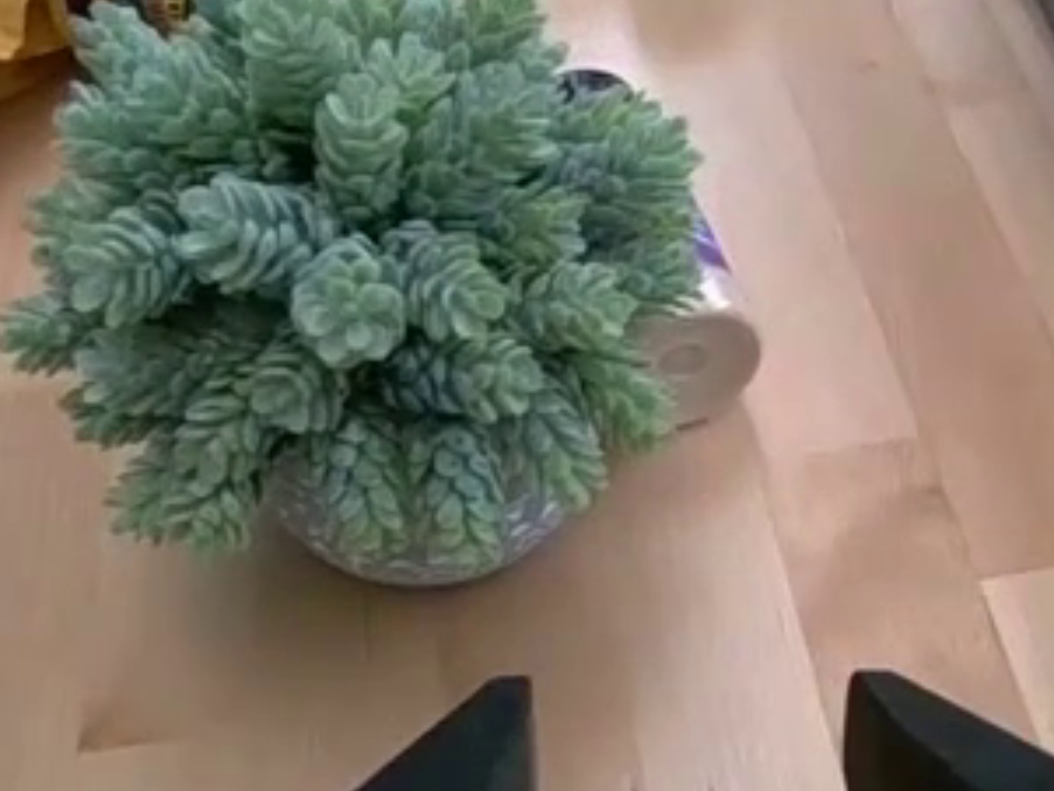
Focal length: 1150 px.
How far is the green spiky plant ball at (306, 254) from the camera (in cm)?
24.1
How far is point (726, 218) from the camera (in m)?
0.375
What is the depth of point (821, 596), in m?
0.296
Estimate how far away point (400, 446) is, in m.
0.235
